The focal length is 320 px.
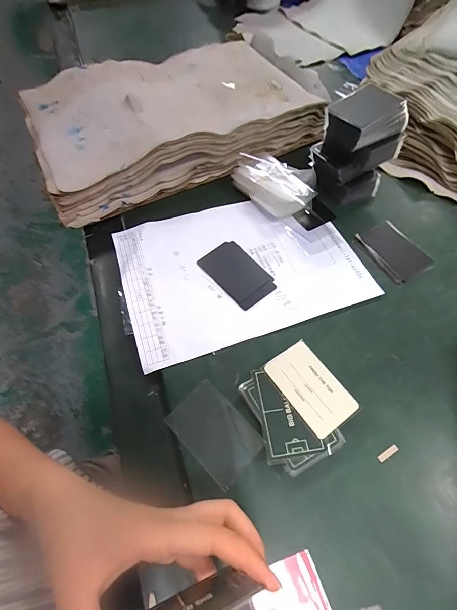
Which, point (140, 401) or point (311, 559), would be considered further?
point (140, 401)

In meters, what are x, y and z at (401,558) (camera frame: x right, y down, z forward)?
(0.142, 0.208, 0.267)

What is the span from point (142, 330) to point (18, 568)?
0.216 metres

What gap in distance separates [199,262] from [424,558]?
36.2cm

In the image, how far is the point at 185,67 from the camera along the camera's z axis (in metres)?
0.534

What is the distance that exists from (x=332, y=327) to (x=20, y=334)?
4.131 feet

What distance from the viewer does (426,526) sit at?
0.905 ft

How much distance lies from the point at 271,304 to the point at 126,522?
25.5 centimetres

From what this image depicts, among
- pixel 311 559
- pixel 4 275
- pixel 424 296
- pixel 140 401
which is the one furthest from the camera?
pixel 4 275

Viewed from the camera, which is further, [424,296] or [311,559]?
[424,296]

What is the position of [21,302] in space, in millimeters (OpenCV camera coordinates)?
(-850, -9, 1333)

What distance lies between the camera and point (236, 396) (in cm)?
32.9

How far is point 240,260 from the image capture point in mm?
418

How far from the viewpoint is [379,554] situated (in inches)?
10.57

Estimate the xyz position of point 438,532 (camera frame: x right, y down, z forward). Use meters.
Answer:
(0.177, 0.192, 0.274)

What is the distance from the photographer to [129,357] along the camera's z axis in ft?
1.204

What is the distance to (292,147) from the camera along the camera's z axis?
52.6 cm

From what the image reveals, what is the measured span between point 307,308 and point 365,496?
0.633 ft

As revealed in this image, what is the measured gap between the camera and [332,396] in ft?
1.039

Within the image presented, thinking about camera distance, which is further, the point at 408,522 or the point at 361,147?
the point at 361,147

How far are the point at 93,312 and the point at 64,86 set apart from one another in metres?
0.917

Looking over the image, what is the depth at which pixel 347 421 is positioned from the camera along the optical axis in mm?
306

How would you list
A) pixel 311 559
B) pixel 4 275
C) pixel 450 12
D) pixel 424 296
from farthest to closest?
pixel 4 275, pixel 450 12, pixel 424 296, pixel 311 559
